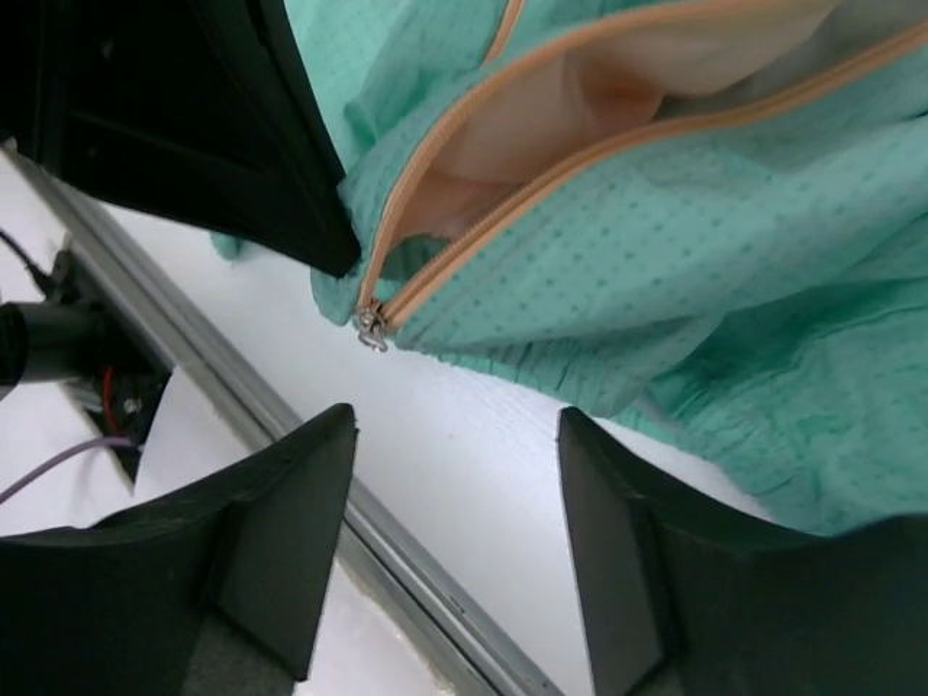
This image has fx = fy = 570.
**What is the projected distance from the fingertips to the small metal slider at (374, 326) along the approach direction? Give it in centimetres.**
The gripper's remaining advance to be level with the small metal slider at (374, 326) is 3.5 centimetres.

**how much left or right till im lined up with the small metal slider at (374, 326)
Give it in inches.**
The arm's lateral step to align the jaws with the small metal slider at (374, 326) is 1.0 inches left.

